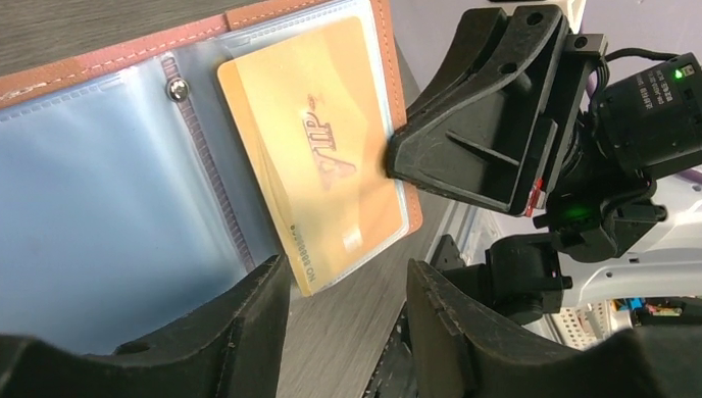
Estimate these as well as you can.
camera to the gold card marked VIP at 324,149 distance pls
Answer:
Approx. 14.9 cm
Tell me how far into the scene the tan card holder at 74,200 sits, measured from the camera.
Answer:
Approx. 10.9 cm
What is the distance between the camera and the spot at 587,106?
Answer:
Approx. 28.6 cm
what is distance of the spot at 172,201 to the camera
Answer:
Approx. 12.3 cm
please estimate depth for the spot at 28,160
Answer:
Approx. 10.2 cm
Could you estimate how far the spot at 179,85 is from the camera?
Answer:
Approx. 11.8 cm
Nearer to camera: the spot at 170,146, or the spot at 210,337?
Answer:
The spot at 210,337
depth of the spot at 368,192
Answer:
Approx. 16.7 cm
